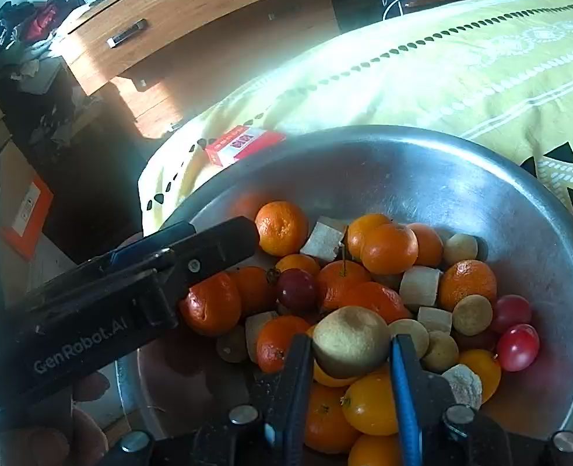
Looking at this photo, what's the depth of pixel [352, 428]?
around 16.7 cm
Distance of the tan round fruit at pixel [350, 341] from the lens?
around 10.7 cm
What depth does the camera see pixel [52, 226] at?
around 107.4 cm
The steel bowl at pixel [556, 241] is how far from the camera?
around 17.1 cm
I'd like to know the distance between the tan round fruit at pixel [350, 341] and pixel [271, 282].
around 14.5 cm
Please determine whether pixel [93, 168] is closer to the camera than pixel [213, 337].
no
Depth reading at pixel [271, 282]?
around 24.9 cm
